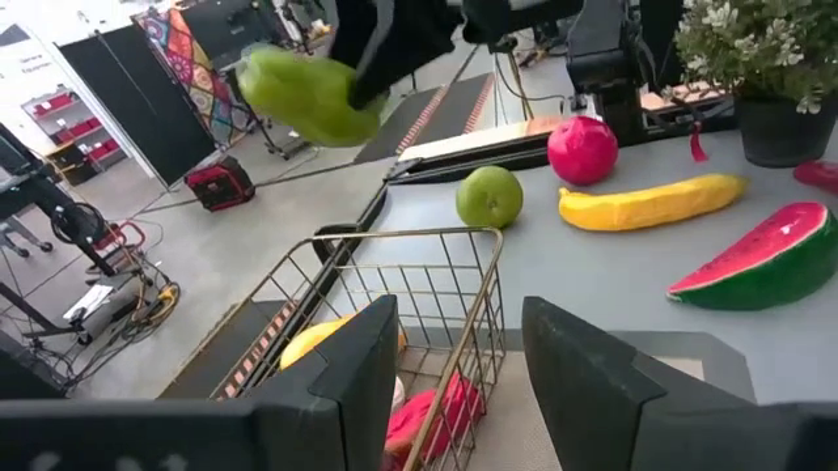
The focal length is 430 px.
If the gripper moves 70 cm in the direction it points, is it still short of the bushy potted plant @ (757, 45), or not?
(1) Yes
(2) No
2
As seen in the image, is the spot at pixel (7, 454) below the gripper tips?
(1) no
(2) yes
2
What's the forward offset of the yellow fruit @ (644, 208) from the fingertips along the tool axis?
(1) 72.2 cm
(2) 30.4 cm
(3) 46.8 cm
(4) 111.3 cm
2
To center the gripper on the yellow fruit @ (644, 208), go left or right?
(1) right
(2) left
1
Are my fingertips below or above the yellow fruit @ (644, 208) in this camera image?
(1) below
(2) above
1
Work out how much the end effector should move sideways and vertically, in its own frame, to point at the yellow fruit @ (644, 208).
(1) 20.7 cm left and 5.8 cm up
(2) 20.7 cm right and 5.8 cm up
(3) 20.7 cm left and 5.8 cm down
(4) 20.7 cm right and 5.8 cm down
4
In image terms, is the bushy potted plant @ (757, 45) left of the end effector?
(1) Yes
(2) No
2
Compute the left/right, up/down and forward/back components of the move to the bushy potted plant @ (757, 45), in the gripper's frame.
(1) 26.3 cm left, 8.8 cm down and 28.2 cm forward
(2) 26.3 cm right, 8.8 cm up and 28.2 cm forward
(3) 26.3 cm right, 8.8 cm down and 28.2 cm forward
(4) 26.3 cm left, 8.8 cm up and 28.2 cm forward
2
